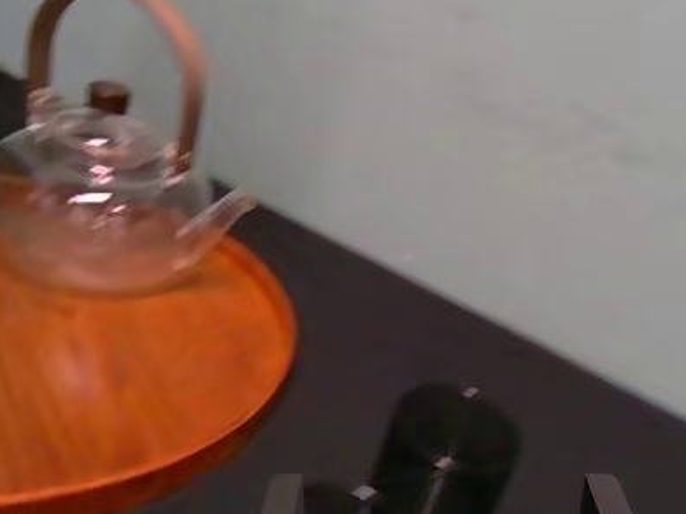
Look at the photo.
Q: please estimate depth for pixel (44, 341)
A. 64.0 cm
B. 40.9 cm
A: B.
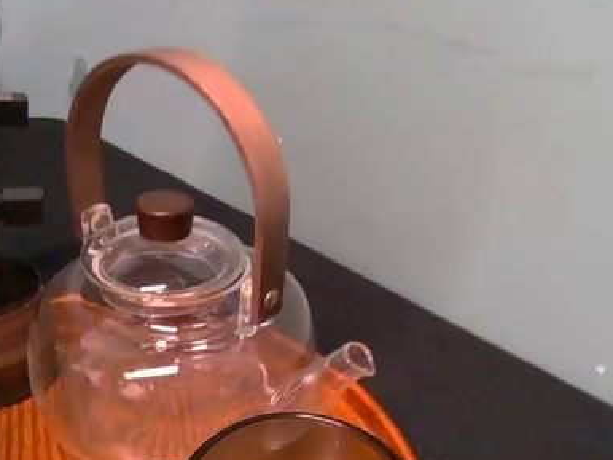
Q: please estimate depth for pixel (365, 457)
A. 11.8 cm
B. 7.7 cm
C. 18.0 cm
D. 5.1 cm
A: C.
